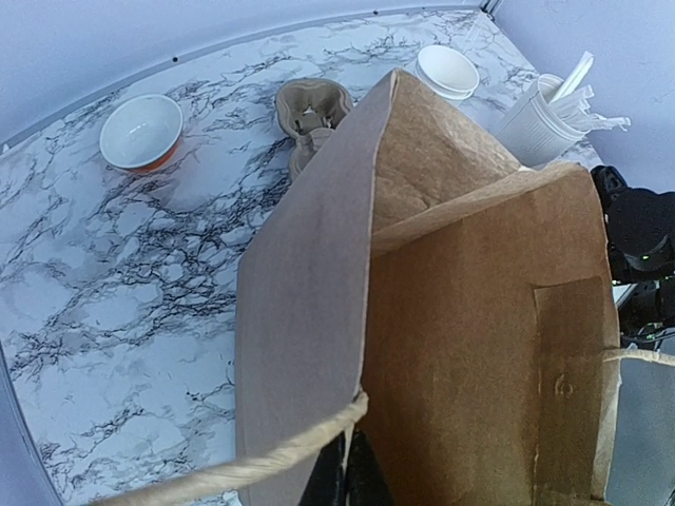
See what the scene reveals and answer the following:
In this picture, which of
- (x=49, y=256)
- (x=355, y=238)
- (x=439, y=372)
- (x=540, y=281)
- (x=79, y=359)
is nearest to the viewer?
(x=355, y=238)

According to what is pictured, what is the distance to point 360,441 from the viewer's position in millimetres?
84

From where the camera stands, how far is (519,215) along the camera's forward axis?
0.576 feet

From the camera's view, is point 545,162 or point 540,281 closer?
point 540,281

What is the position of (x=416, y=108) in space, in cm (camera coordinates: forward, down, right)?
(11.6, -5.3, 2.5)

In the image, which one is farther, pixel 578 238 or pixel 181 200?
pixel 181 200

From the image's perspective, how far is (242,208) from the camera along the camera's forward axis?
0.439m

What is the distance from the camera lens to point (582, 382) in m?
0.154

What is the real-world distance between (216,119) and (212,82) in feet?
0.258

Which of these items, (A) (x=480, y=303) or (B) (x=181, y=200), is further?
(B) (x=181, y=200)

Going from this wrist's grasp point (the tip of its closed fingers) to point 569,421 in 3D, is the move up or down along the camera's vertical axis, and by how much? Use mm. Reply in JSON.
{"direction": "down", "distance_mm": 37}

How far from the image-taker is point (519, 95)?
0.604 m

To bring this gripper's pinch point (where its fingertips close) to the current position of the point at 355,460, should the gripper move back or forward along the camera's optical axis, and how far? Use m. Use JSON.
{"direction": "back", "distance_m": 0.017}

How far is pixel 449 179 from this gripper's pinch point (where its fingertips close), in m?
0.119

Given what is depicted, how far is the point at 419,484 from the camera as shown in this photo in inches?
7.91

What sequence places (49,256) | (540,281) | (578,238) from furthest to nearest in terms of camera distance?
(49,256)
(540,281)
(578,238)

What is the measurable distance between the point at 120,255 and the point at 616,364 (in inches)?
19.61

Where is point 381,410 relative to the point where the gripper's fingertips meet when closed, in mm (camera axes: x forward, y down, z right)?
(138, 51, 25)

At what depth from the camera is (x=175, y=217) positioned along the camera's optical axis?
42.0cm

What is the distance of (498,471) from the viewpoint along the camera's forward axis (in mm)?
171

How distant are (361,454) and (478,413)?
0.137 m

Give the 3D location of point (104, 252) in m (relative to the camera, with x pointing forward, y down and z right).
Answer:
(0.389, -0.010, -0.308)

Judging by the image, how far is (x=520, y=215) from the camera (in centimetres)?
17.5

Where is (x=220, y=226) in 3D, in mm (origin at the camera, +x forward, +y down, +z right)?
(428, -43, -154)

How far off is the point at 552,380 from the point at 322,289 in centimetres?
14.9

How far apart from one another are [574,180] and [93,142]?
0.579 metres

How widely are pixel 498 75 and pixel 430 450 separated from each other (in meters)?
0.693
